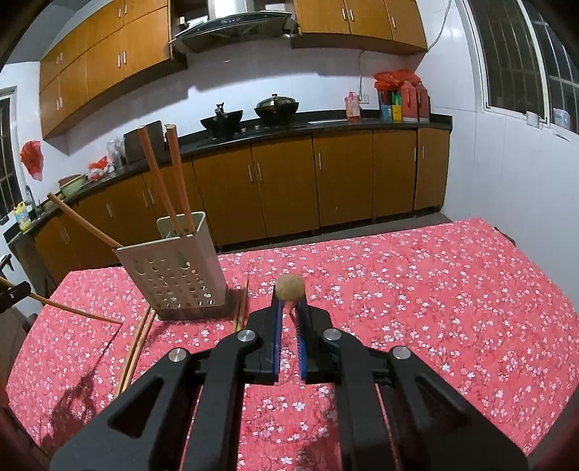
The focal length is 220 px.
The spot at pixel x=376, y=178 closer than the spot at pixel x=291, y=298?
no

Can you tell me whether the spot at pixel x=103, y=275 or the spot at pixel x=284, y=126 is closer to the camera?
That would be the spot at pixel x=103, y=275.

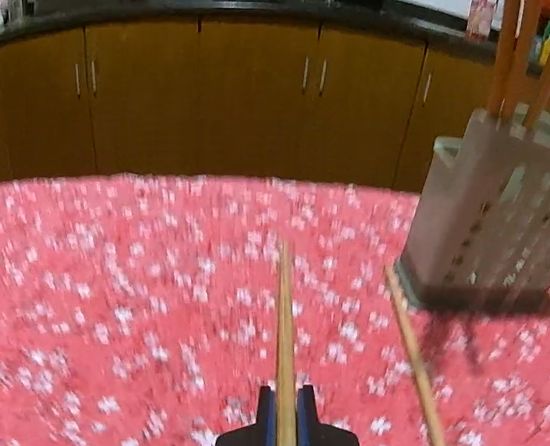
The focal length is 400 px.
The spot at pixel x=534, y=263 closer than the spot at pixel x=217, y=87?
yes

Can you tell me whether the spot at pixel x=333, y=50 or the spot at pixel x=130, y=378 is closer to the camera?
That would be the spot at pixel x=130, y=378.

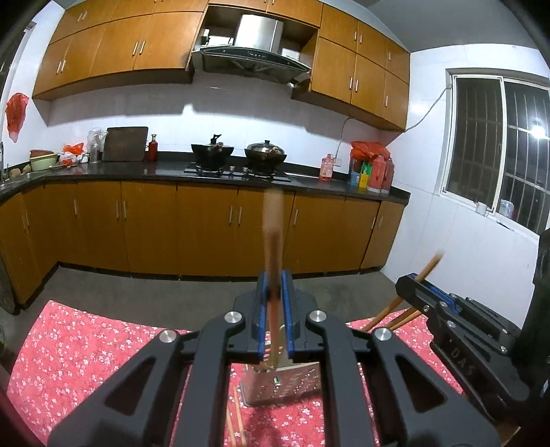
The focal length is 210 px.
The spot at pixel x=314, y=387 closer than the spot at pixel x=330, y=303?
yes

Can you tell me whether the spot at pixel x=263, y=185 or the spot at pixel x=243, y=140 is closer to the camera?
That would be the spot at pixel x=263, y=185.

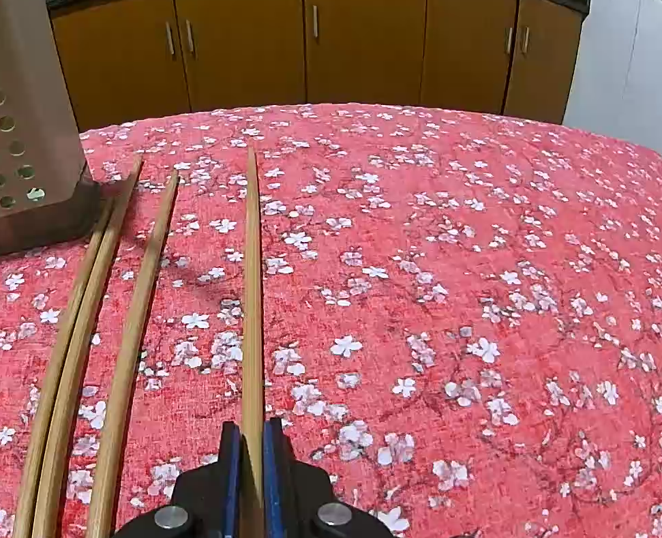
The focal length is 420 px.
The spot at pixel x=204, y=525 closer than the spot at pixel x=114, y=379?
yes

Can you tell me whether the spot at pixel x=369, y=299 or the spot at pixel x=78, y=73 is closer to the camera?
That would be the spot at pixel x=369, y=299.

